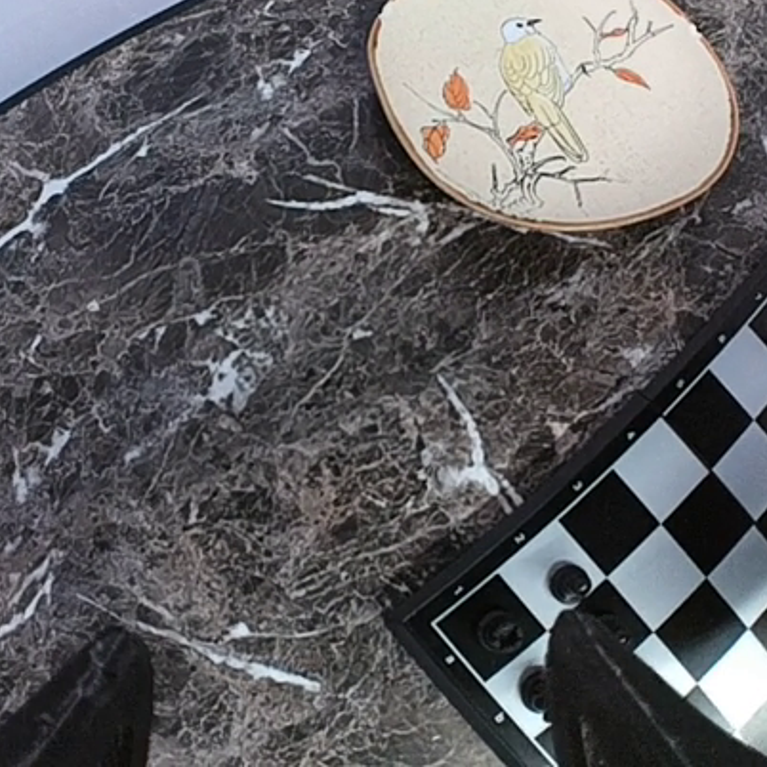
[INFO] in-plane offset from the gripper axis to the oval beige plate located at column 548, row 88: Right 11.0 cm, up 6.4 cm
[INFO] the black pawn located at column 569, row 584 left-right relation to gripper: Right
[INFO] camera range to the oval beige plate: 32.4 cm
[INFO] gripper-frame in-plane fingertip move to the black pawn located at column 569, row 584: Right 8.8 cm, down 10.3 cm
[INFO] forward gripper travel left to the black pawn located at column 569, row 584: 10.4 cm
